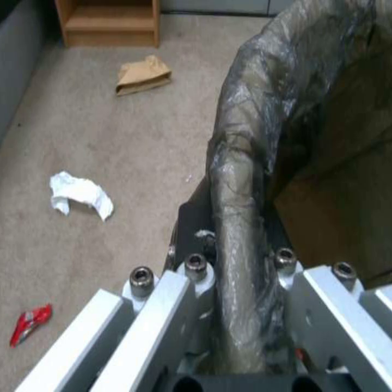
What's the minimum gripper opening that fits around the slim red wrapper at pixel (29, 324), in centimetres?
3.4
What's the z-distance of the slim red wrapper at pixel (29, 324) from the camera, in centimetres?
49.5
